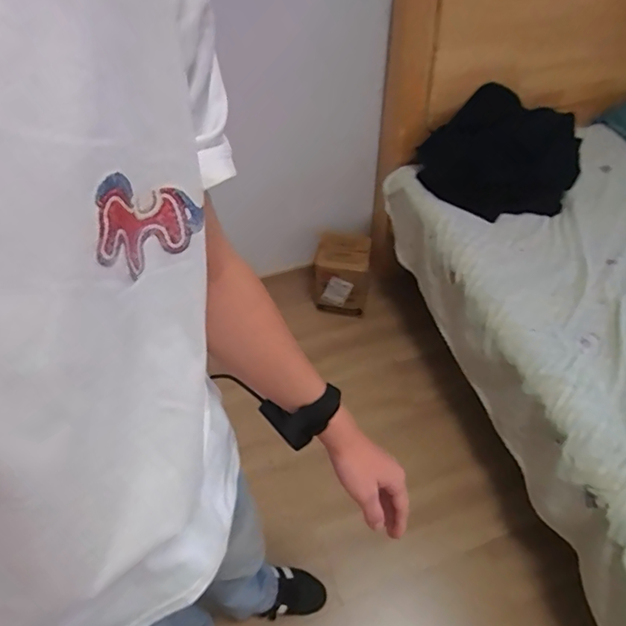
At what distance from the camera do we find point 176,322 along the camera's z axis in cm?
30.6

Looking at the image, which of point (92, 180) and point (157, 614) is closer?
point (92, 180)

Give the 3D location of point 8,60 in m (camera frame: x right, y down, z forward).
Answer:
(-0.106, -0.088, 0.184)

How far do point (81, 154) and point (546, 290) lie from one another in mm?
1209

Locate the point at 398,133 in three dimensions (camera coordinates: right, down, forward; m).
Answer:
(0.247, -0.512, 1.401)

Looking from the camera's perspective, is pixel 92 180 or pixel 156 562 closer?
pixel 92 180

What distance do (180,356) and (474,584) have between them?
4.271ft

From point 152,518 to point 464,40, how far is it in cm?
126.8

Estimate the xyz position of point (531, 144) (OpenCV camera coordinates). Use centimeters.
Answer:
(60.9, -46.7, 132.9)

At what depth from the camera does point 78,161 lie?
21.3 centimetres

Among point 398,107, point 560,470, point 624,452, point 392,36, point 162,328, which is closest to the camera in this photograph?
point 162,328

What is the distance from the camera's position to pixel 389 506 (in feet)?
1.801

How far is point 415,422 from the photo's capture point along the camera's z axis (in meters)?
1.574

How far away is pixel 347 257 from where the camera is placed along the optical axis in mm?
1631

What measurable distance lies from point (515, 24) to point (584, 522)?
3.724 ft

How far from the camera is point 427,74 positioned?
1.268 m

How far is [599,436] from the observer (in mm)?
908

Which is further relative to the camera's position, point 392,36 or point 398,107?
point 398,107

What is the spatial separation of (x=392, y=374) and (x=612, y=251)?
76.8cm

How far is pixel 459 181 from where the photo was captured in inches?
55.81

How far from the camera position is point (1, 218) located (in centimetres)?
19.0

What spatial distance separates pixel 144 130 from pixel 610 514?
0.988m

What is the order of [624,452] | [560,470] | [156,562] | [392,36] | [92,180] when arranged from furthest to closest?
[392,36]
[560,470]
[624,452]
[156,562]
[92,180]
